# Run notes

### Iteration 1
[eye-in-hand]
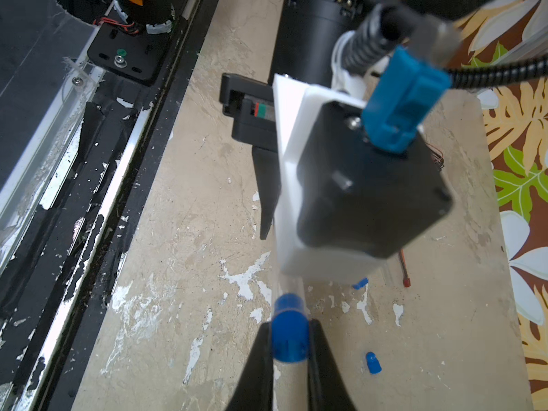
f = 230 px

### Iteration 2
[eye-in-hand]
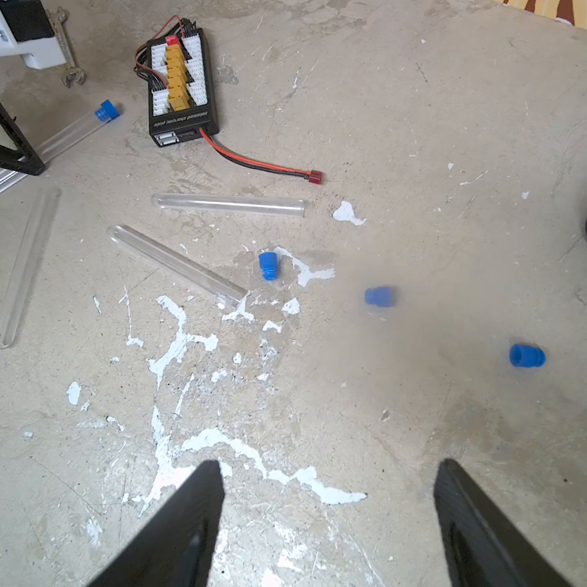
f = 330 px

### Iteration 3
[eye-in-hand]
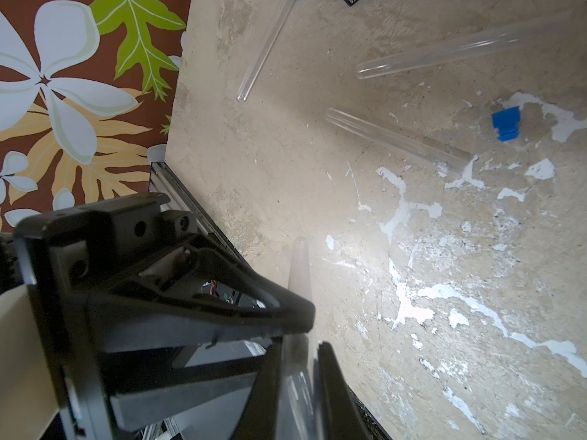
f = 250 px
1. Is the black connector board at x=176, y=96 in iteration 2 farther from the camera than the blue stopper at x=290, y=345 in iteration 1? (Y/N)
Y
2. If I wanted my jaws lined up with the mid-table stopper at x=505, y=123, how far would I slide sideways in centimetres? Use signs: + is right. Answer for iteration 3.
15.1
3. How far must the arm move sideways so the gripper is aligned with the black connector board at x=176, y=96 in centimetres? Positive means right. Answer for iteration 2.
-16.0
